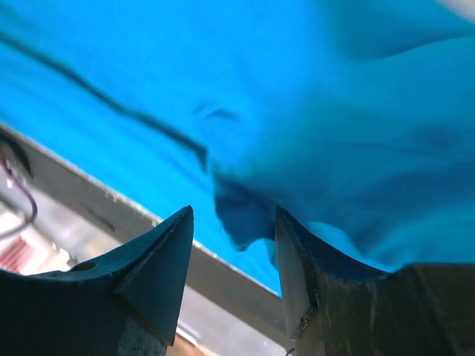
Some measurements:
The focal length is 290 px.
[request] For the blue cloth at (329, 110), what's the left/right correction for the gripper? Give it in mm.
[reply] 37 mm to the right
[request] How much more must the gripper move forward for its fingers to be level with the blue cloth? Give it in mm.
[reply] about 7 mm
